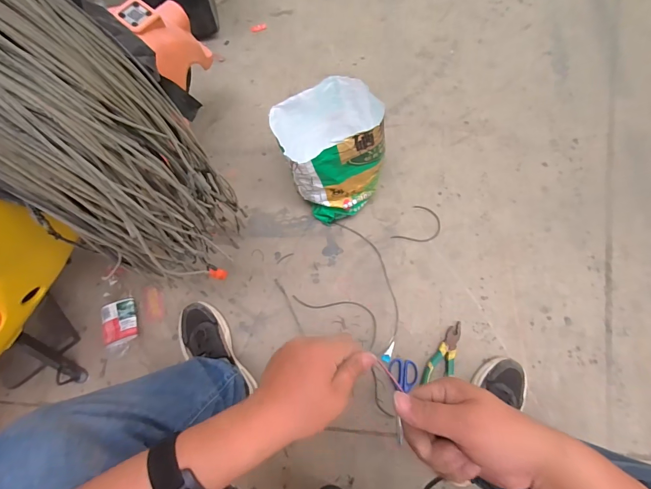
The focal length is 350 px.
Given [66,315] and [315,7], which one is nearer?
[66,315]

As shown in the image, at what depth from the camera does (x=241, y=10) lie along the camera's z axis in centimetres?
117.1

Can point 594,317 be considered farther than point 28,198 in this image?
Yes

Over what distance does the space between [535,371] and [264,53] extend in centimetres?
116.5

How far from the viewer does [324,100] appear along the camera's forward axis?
0.806 metres

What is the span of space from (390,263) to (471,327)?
0.786 ft

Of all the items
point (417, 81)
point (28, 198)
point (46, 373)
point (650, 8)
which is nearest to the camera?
point (28, 198)

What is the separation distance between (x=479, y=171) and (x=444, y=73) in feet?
1.203

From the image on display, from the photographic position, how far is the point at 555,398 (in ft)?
2.510

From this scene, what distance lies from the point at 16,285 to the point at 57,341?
0.884ft

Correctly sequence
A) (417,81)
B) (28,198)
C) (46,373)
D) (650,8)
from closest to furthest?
(28,198) → (46,373) → (417,81) → (650,8)

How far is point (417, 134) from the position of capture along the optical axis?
3.304 ft

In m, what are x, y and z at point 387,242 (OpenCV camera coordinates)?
(0.157, -0.006, 0.892)

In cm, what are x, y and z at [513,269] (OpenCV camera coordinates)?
(47.6, 6.3, 88.3)

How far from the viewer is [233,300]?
83.8cm

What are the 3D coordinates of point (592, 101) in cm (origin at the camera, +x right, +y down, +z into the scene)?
(83.7, -44.7, 109.4)

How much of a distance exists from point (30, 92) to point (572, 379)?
3.420 ft

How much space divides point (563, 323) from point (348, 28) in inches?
41.96

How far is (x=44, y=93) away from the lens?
33.3 centimetres

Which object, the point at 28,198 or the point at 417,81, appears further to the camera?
the point at 417,81

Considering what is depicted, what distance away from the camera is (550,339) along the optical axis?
813 millimetres

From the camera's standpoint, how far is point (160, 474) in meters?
0.259

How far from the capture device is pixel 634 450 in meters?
0.733
